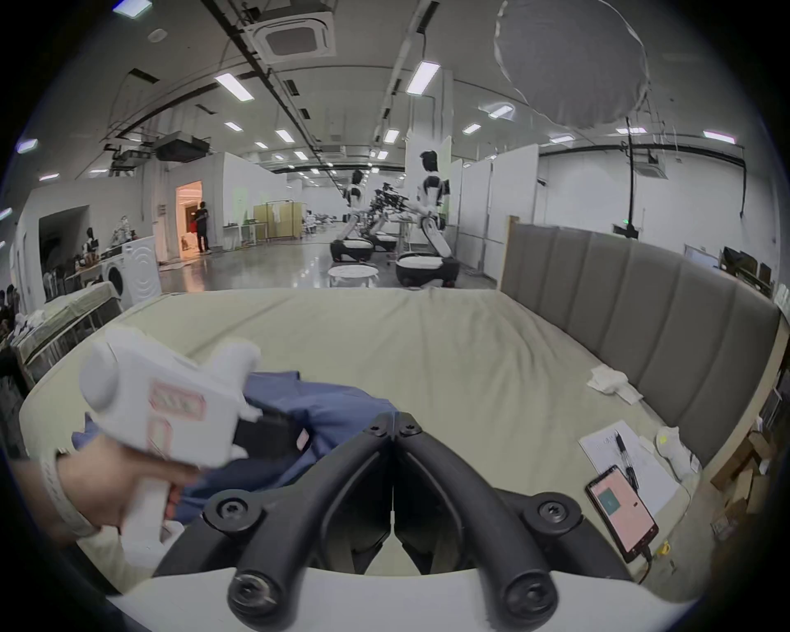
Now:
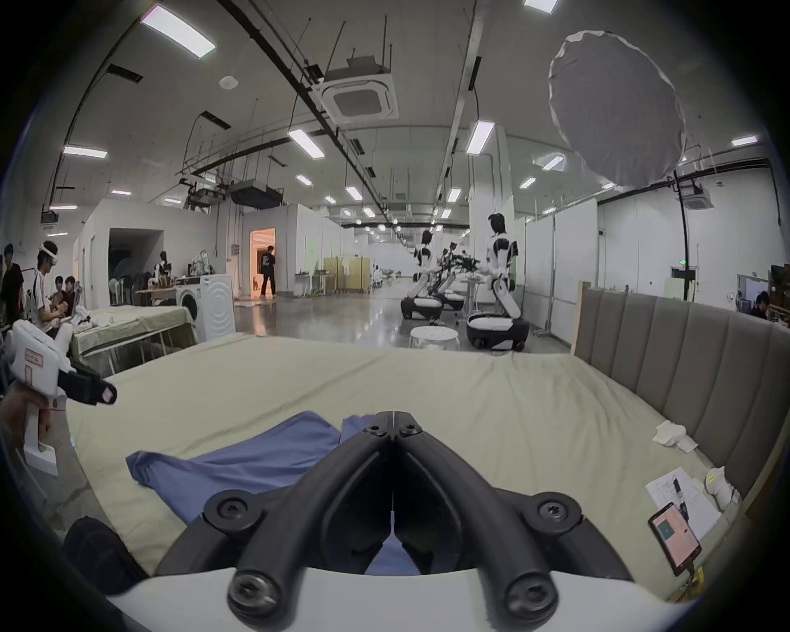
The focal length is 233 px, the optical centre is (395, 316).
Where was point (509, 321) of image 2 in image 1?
[438, 260]
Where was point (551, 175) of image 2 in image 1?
[498, 123]
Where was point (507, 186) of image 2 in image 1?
[448, 130]
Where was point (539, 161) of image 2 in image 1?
[485, 107]
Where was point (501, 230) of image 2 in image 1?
[433, 168]
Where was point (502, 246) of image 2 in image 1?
[432, 183]
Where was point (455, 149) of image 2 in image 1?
[396, 90]
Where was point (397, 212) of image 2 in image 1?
[331, 154]
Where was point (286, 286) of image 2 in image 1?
[214, 241]
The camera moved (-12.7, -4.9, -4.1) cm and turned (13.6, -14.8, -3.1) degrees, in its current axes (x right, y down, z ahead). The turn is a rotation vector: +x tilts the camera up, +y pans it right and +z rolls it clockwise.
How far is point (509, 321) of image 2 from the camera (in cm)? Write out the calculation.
Same point in image 1: (438, 260)
Lens distortion: too large to triangulate
Depth ~ 238.3 cm
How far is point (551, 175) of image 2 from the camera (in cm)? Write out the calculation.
Same point in image 1: (498, 123)
Lens distortion: too large to triangulate
Depth ~ 631.0 cm
